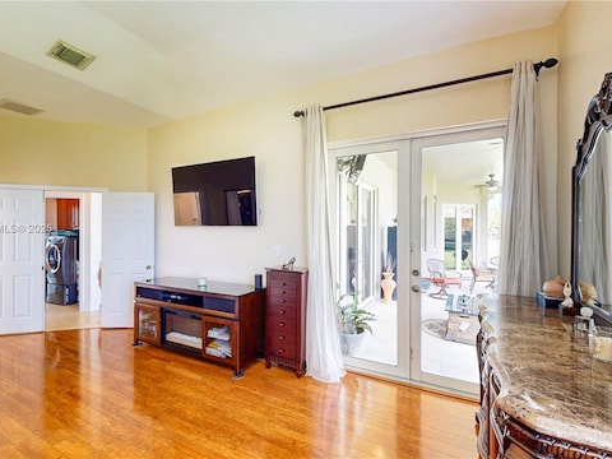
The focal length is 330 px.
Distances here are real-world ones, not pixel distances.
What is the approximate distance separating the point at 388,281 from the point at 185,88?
10.1ft

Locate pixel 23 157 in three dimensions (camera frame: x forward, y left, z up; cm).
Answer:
(438, 390, 99)

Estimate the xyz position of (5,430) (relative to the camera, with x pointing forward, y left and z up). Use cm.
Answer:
(226, 214, -143)

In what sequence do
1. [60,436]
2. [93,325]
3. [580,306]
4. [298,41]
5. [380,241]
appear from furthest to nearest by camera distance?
[93,325]
[380,241]
[298,41]
[60,436]
[580,306]

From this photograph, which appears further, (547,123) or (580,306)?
(547,123)

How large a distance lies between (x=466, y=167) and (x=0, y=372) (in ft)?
15.9

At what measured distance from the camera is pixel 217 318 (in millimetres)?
3357

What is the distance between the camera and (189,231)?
4.36 metres

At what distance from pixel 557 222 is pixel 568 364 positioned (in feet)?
5.38

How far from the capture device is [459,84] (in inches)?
108

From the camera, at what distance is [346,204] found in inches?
136

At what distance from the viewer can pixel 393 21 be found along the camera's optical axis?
2499 mm

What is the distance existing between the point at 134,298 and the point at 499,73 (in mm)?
4547

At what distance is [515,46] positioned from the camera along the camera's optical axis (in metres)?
2.57

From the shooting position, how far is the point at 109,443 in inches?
85.2

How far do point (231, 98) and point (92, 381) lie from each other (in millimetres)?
3265

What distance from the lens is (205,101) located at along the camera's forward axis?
390 cm

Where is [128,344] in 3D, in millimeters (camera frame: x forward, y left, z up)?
(4003, 2226, -1439)

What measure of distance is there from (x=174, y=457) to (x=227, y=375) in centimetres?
116

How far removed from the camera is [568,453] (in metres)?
0.81

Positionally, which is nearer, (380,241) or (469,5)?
(469,5)

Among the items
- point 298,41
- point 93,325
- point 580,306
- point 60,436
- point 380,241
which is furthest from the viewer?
point 93,325

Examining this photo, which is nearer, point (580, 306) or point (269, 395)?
point (580, 306)
